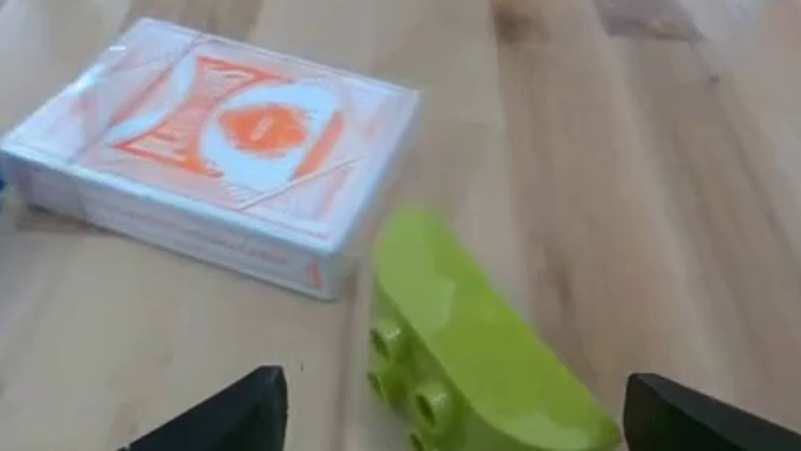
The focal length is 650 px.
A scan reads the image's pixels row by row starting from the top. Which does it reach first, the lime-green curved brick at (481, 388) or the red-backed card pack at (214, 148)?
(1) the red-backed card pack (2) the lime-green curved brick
1
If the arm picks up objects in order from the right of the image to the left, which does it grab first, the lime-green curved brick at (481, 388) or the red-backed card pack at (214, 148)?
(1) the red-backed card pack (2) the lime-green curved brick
2
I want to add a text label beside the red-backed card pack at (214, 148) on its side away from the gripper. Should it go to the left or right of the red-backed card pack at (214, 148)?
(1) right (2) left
2
